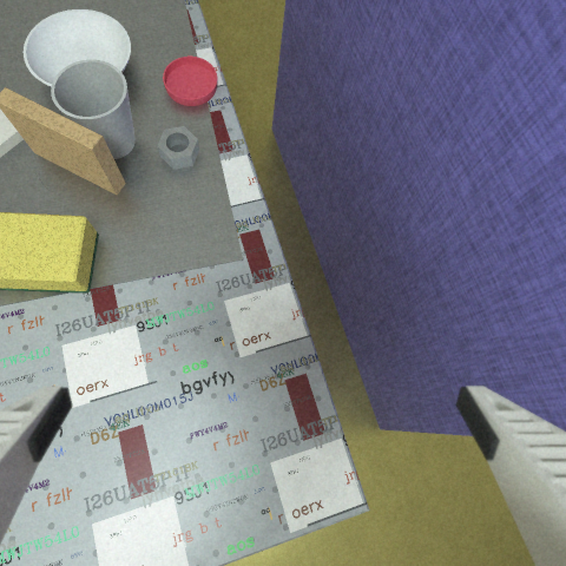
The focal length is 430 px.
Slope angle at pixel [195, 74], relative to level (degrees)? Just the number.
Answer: 0
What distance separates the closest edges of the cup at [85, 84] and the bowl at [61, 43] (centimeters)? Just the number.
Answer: 2.2
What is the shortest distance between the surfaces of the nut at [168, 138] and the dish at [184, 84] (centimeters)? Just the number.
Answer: 4.3
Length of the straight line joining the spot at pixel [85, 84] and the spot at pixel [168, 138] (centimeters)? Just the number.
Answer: 9.4
